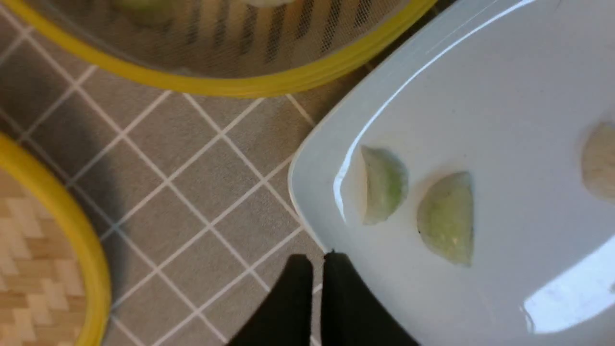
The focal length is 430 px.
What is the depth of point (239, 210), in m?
0.28
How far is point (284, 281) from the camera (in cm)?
9.8
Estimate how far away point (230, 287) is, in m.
0.29
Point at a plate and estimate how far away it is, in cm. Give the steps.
Position in the image: (483, 102)
Edge pixels: (289, 172), (581, 172)
Span in pixels = 581 - 289 = 292 px
Actual span ≈ 17.7 cm
Depth = focal length × actual span / span in pixels = 430 × 17.7 / 292 = 26.1 cm
